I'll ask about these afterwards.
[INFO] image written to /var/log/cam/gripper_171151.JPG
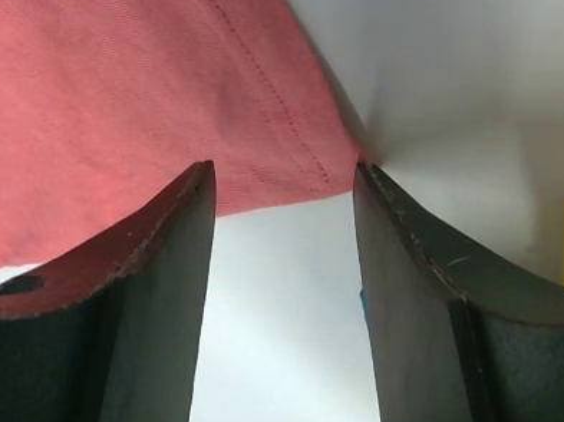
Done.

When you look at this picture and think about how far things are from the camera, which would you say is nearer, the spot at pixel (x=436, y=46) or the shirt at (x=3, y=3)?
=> the spot at pixel (x=436, y=46)
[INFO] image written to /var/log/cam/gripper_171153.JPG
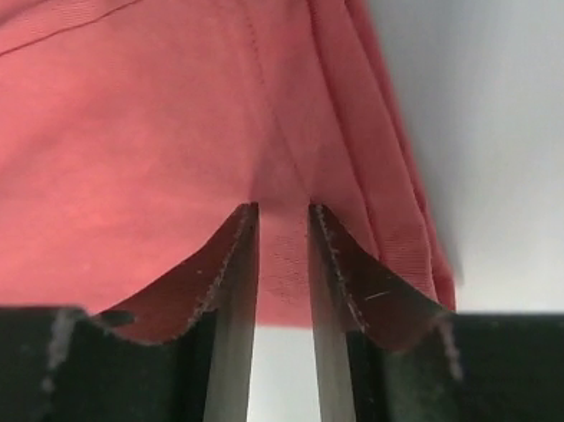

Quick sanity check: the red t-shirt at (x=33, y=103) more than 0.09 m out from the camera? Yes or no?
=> yes
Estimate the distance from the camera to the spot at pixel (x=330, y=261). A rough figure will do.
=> about 0.12 m
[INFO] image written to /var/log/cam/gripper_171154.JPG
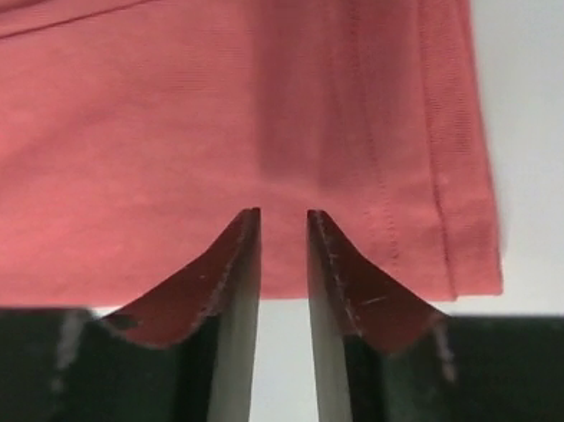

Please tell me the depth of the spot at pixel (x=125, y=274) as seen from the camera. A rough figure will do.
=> about 0.20 m
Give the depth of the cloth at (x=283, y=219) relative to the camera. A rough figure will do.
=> about 0.17 m
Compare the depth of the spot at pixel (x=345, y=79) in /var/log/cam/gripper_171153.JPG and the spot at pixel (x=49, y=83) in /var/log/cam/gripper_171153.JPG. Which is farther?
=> the spot at pixel (x=49, y=83) in /var/log/cam/gripper_171153.JPG
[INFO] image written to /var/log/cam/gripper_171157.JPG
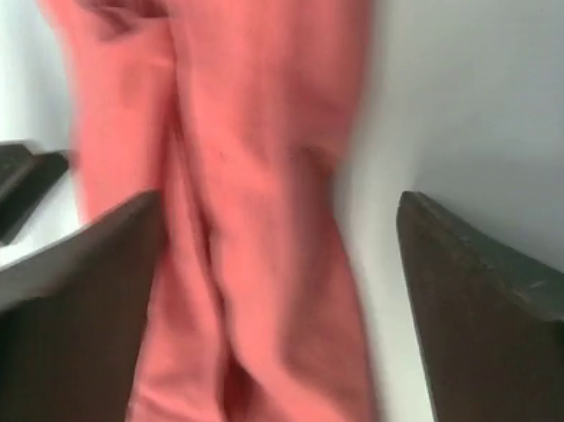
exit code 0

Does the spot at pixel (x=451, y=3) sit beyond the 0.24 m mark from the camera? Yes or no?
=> no
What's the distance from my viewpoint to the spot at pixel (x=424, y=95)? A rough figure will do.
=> about 0.16 m
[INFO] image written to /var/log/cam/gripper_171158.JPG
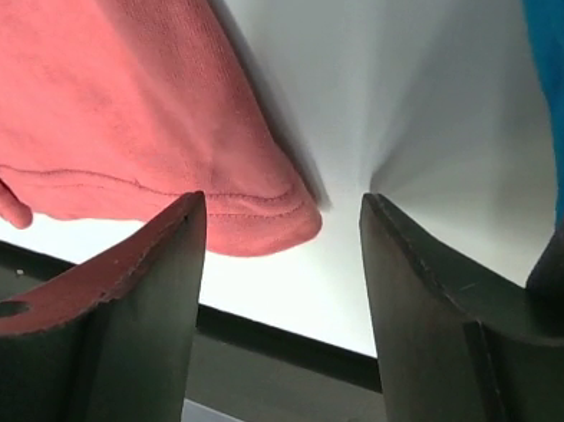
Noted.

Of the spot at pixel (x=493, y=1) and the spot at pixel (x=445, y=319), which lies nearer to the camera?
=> the spot at pixel (x=445, y=319)
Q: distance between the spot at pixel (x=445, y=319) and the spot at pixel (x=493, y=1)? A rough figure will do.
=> about 0.07 m
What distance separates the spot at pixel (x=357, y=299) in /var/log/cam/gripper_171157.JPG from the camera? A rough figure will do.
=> about 0.18 m
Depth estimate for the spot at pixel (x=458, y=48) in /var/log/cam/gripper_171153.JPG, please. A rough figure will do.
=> about 0.12 m
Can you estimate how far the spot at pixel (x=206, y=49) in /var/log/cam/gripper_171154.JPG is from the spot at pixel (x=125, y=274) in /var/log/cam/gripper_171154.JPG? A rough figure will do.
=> about 0.10 m
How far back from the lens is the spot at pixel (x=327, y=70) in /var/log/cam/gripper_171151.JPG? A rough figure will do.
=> about 0.13 m
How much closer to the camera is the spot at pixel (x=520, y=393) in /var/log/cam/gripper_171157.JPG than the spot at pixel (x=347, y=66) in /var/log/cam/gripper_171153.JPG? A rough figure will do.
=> 0.04 m
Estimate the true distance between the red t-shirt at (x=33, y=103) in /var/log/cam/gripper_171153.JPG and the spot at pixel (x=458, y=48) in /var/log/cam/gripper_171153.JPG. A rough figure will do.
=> about 0.12 m
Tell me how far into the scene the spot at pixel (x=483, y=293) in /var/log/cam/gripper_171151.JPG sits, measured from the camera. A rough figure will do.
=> about 0.07 m
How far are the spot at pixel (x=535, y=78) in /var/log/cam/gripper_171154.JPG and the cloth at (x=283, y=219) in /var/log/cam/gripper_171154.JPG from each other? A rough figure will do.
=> about 0.08 m
